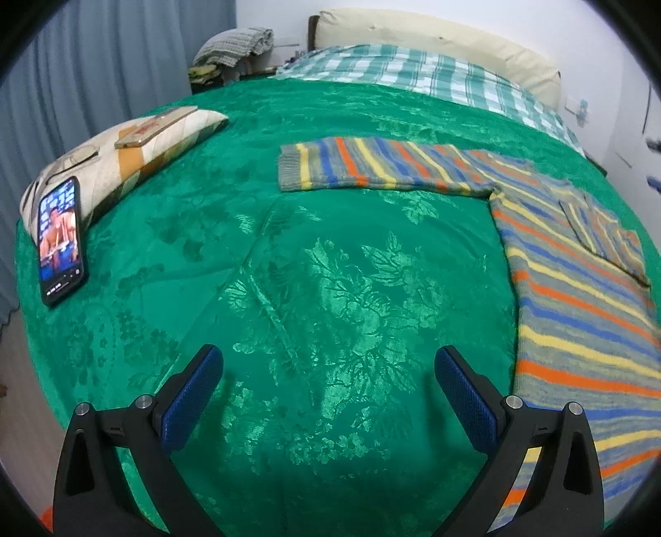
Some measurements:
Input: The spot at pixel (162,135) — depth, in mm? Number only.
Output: 273
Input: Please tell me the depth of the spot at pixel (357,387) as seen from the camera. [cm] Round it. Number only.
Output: 12
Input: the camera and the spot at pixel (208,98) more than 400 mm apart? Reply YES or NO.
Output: YES.
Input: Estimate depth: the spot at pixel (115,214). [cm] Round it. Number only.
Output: 21
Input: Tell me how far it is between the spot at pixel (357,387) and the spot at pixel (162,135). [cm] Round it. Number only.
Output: 39
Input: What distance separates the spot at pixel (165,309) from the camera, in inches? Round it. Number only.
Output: 5
